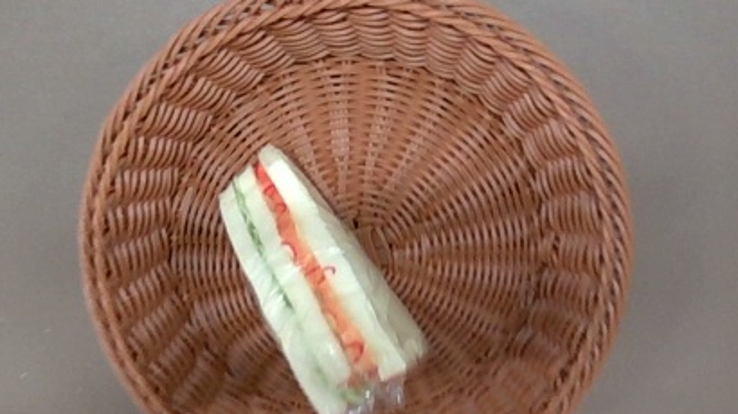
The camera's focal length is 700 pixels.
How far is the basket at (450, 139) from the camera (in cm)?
36.9
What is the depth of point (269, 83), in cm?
38.4
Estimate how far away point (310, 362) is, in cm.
32.2
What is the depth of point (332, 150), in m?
0.392
